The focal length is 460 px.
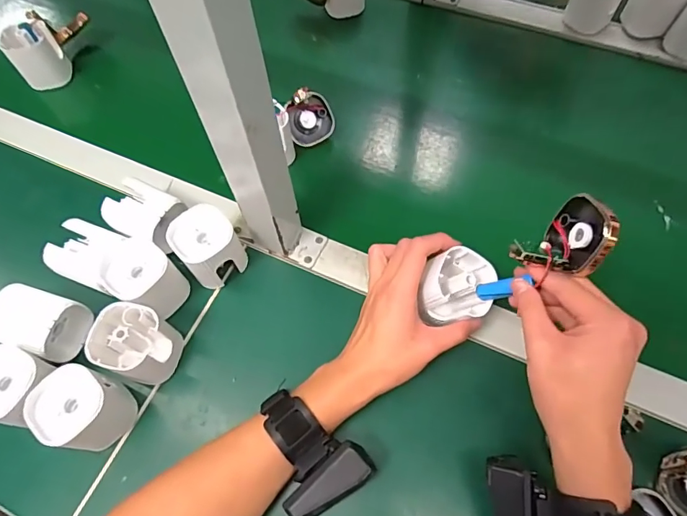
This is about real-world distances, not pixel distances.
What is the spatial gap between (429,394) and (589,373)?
14.9 centimetres

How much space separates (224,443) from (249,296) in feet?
0.507

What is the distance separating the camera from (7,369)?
1.256ft

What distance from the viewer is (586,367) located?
296mm

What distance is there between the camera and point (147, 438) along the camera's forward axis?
40.6 centimetres

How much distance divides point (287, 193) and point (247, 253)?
9.1 cm

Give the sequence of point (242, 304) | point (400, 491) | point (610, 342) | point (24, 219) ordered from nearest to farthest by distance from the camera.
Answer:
point (610, 342), point (400, 491), point (242, 304), point (24, 219)

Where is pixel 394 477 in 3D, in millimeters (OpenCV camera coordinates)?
(43, 186, 391)

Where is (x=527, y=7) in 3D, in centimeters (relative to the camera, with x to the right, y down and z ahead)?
(25.6, -34.7, 63.9)

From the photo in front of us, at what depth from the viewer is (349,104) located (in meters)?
0.740

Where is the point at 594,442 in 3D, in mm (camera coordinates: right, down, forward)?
(159, 117, 291)

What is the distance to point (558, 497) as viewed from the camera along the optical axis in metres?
0.310

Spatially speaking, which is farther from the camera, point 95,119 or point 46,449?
point 95,119

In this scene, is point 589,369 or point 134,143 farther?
point 134,143

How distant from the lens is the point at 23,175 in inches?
20.72

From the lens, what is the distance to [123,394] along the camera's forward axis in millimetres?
407

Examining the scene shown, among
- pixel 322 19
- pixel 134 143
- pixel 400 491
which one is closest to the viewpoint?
pixel 400 491

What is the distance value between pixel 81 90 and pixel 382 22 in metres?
0.443

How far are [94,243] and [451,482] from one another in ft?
1.276

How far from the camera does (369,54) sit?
699 millimetres

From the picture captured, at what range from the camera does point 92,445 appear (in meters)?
0.391

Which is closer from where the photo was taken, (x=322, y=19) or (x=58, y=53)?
(x=58, y=53)

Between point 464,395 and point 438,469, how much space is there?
6.6 centimetres
